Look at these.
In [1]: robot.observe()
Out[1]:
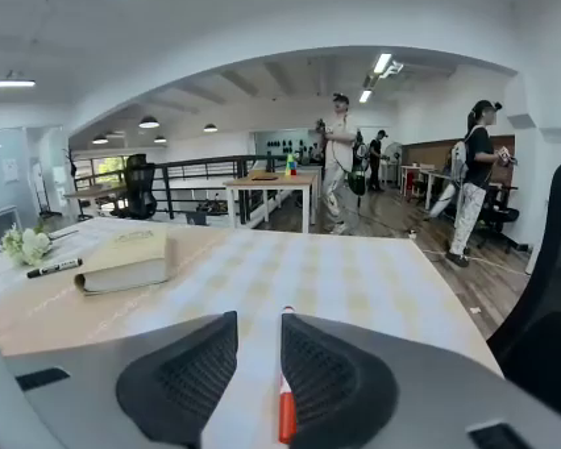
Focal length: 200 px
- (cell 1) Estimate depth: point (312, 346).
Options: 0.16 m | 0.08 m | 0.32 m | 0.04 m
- 0.08 m
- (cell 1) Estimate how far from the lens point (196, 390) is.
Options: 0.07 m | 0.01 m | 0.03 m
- 0.07 m
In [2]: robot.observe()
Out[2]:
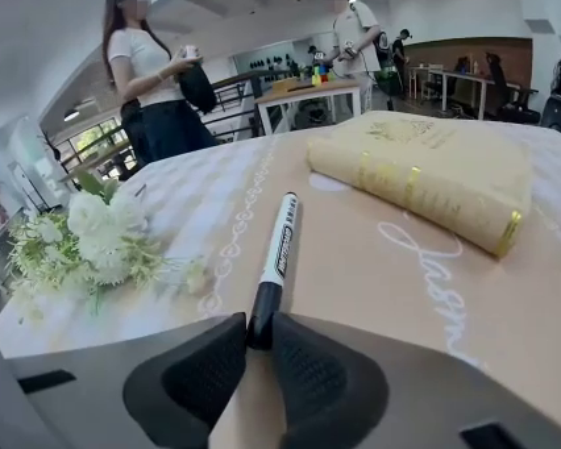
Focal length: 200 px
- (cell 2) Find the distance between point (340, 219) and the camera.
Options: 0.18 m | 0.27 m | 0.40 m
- 0.18 m
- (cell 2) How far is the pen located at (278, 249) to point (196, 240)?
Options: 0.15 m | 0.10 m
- 0.10 m
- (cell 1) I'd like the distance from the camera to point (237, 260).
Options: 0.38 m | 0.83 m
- 0.38 m
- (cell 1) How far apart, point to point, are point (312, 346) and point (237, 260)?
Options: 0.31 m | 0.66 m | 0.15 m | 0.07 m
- 0.31 m
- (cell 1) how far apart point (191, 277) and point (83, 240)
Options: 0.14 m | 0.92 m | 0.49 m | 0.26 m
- 0.49 m
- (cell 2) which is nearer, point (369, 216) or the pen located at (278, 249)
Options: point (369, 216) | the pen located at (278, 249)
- the pen located at (278, 249)
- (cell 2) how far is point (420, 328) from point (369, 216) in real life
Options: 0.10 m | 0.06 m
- 0.10 m
